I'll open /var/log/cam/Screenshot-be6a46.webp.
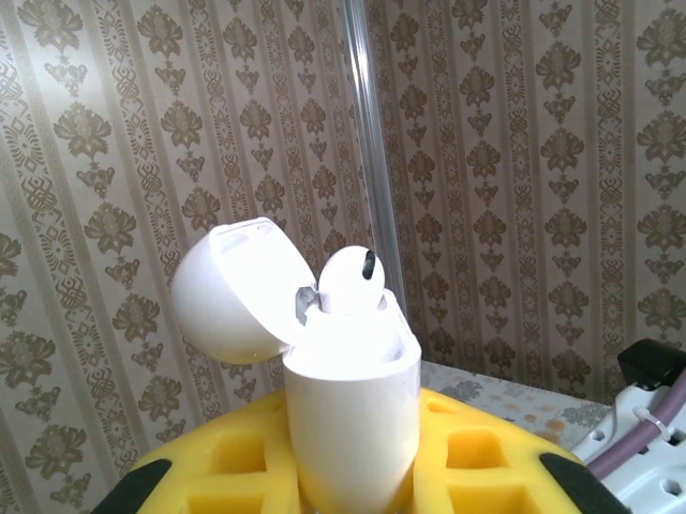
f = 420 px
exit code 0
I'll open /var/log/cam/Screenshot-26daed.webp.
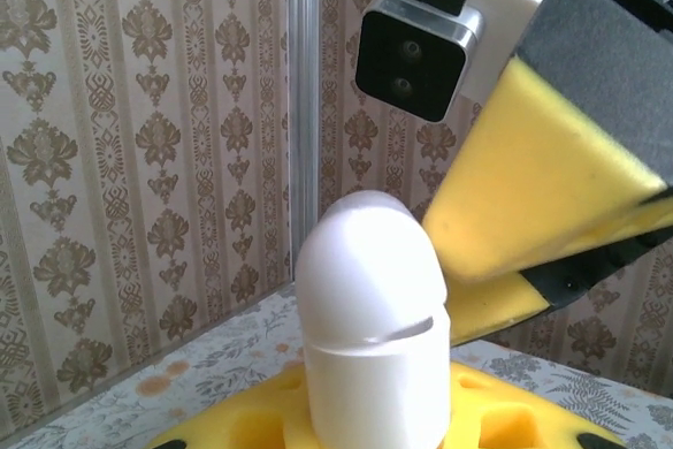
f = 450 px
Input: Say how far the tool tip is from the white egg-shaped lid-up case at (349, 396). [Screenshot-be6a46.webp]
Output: 4.0 centimetres
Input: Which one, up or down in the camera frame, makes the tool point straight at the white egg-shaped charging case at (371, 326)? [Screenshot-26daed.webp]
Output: up
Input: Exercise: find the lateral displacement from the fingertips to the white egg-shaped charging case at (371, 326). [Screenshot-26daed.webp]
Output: 0.2 centimetres to the left
